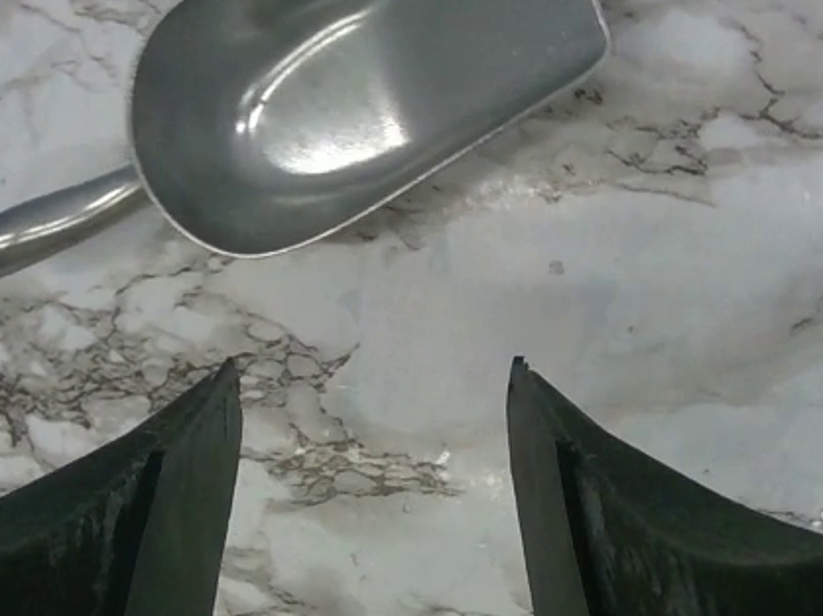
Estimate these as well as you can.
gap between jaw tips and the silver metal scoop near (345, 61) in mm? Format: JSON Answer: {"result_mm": 135}
